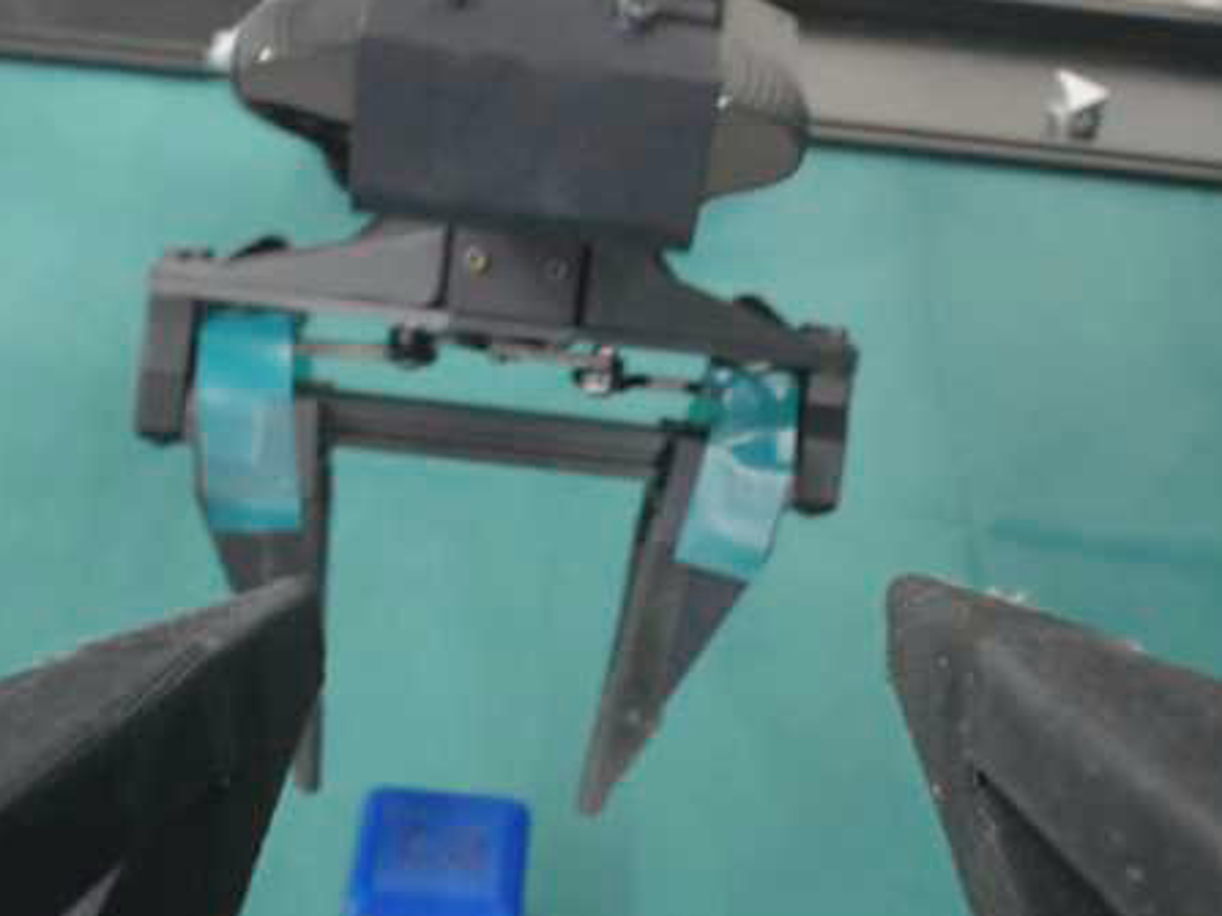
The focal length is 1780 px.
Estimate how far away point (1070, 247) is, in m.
0.707
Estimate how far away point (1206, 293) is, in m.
0.691
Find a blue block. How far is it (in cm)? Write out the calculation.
Position in the image: (433, 898)
Edges: (348, 899), (523, 911)
Apparent size = sqrt((523 - 348)**2 + (911 - 899)**2) = 175 px
Real size ~ 3.9 cm
Depth = focal length * real size / apparent size = 1780 * 3.9 / 175 = 39.7 cm
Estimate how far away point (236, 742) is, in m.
0.136
